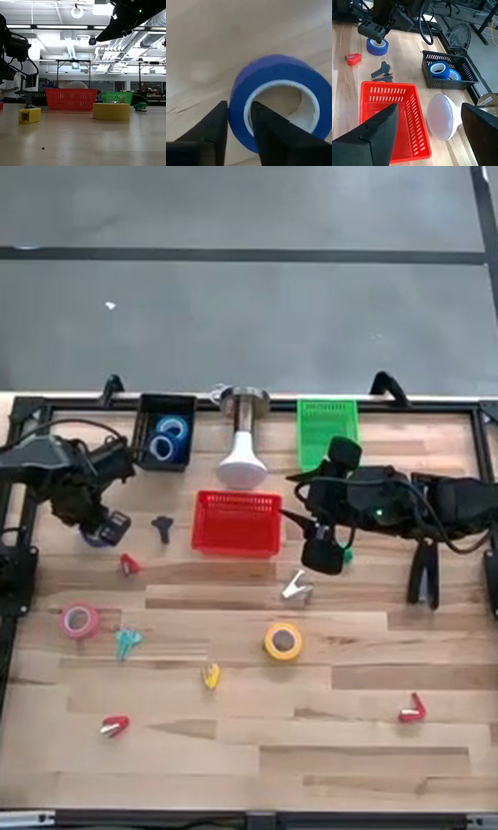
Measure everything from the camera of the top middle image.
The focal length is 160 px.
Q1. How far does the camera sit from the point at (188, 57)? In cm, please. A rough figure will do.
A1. approx. 11 centimeters

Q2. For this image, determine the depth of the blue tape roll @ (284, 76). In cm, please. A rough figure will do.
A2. approx. 9 centimeters

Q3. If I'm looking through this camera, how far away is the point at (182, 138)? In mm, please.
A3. approx. 60 millimeters

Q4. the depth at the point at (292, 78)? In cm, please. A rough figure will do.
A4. approx. 9 centimeters

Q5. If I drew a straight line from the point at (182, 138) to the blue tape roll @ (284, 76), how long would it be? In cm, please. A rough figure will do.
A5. approx. 6 centimeters

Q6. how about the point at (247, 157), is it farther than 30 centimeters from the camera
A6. no

